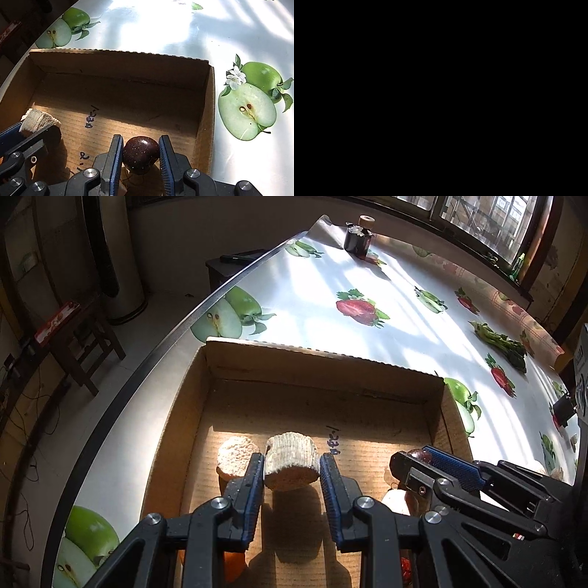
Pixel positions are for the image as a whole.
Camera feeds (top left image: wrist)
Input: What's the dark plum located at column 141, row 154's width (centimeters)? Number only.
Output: 2.3
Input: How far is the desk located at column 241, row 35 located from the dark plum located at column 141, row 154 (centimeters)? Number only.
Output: 18.0
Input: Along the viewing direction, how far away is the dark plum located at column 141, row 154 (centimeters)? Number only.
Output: 10.6
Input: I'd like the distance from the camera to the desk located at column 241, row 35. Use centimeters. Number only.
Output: 17.7
